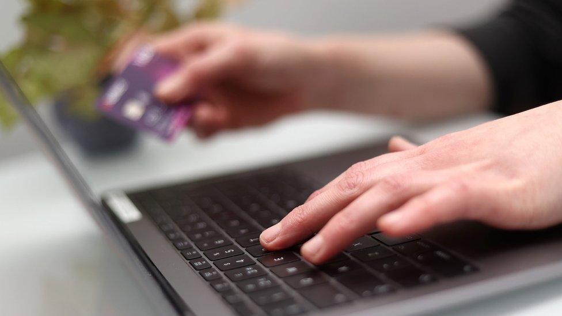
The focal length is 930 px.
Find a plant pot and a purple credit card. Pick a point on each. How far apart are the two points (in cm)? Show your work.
Plant pot: at (94, 132), depth ≈ 89.2 cm
Purple credit card: at (141, 98), depth ≈ 81.5 cm
Offset across the image ≈ 6.3 cm
Depth offset = 89.2 - 81.5 = 7.7 cm
Total distance = √(offset across the image² + depth offset²) = √(6.3² + 7.7²) = 9.9 cm
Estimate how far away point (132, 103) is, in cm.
81.0
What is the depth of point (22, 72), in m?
0.810
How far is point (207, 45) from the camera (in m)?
0.858
